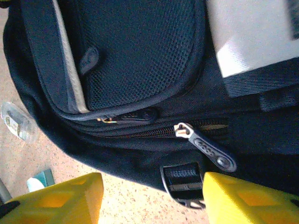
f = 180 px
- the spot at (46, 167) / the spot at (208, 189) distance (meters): 0.311
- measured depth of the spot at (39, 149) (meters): 0.325
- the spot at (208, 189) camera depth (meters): 0.085
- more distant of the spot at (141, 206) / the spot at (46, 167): spot at (46, 167)
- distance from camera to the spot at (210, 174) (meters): 0.085
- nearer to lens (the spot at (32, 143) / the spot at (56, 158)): spot at (56, 158)
